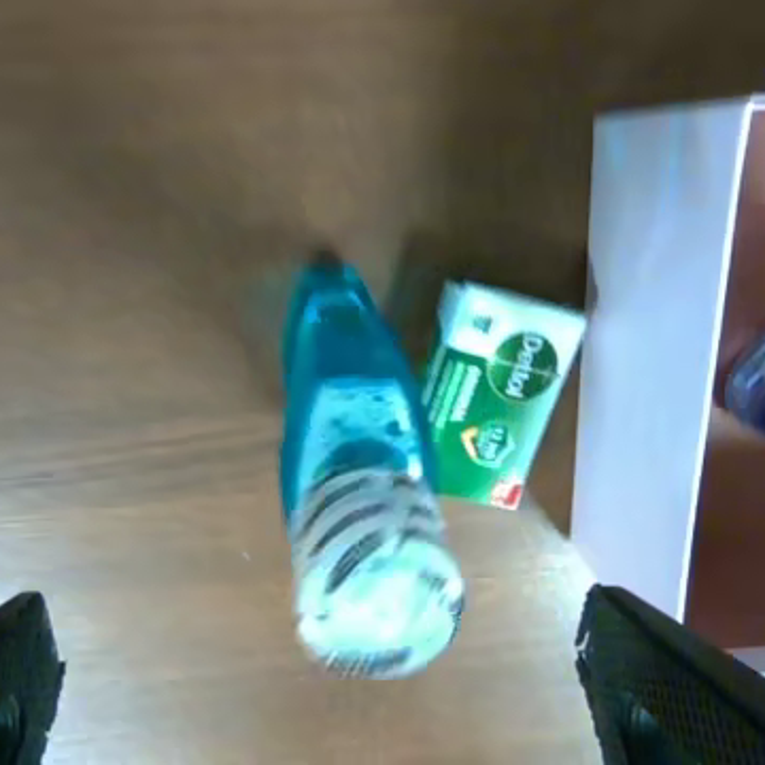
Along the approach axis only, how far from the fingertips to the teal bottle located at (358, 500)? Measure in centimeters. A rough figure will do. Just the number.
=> 4
